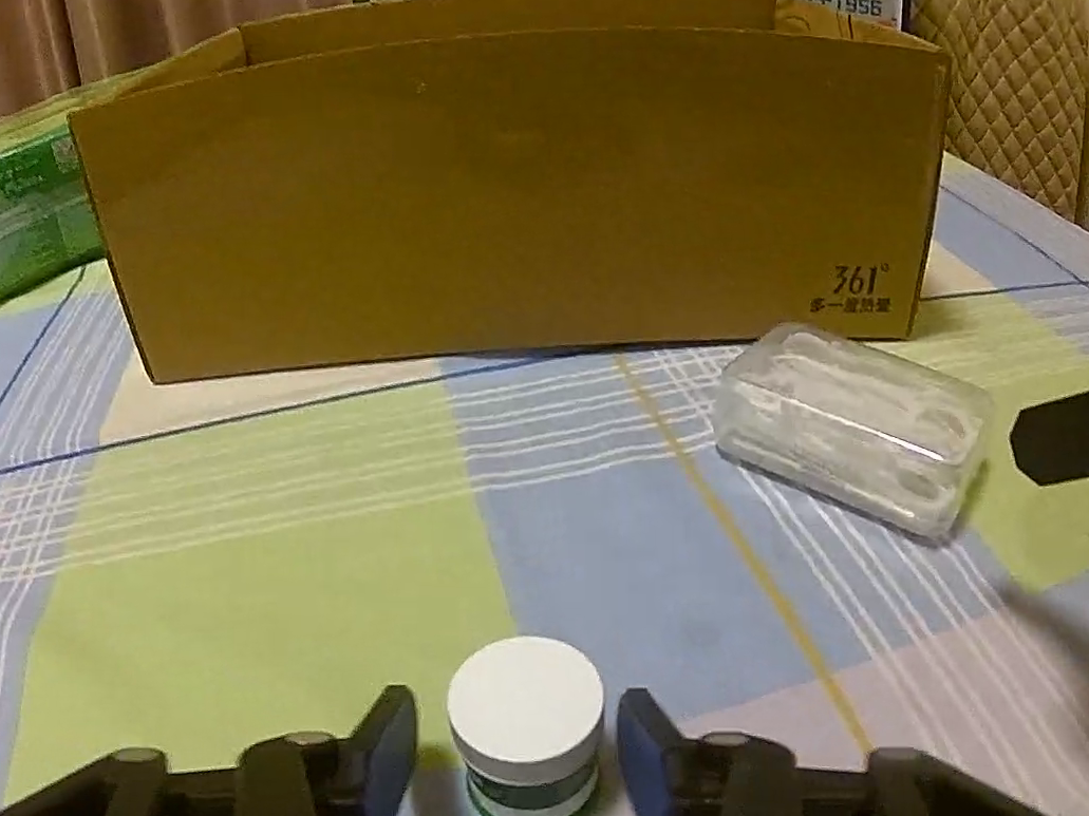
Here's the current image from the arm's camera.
When sorting by increasing size, is it an error if the brown cardboard box at <597, 162> comes earlier than the white lid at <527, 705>?

Yes.

Would the brown cardboard box at <597, 162> fit inside a box that only just holds the white lid?

No.

